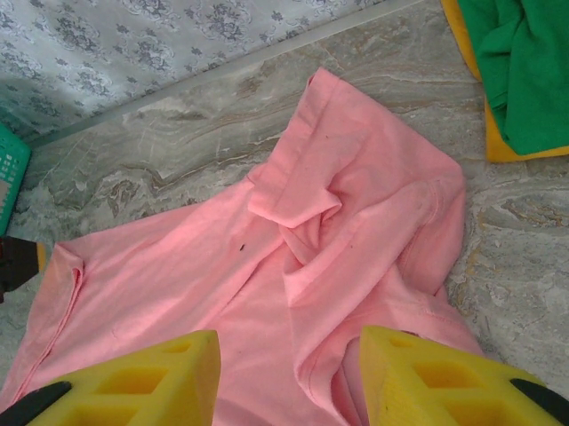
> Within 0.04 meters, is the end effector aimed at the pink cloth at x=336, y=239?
No.
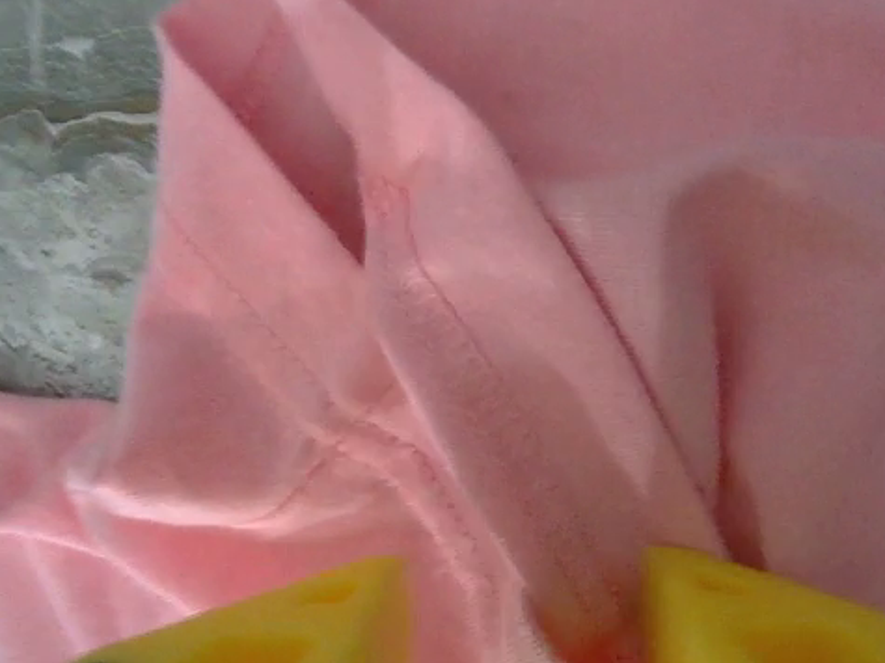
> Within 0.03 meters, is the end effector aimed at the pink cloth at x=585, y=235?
No.
